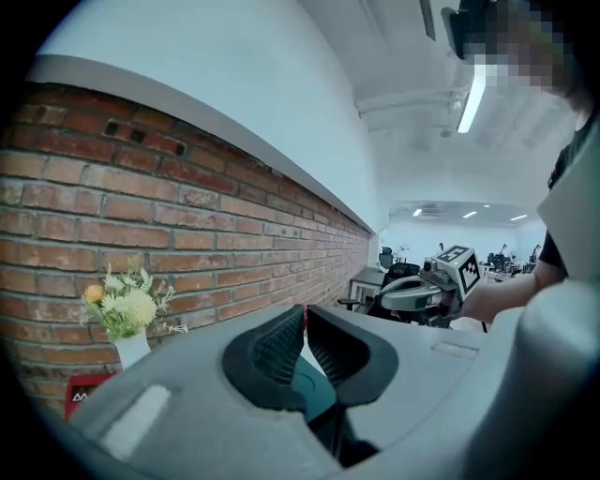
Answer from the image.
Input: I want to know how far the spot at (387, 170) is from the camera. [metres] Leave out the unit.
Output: 2.412
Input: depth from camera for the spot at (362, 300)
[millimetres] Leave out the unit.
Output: 2504
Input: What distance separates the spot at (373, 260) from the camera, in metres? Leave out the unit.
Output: 2.697
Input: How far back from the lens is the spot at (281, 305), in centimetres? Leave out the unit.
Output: 63.7
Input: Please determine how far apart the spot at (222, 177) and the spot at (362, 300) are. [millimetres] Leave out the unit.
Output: 2926
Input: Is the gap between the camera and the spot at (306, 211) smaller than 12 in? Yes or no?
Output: no
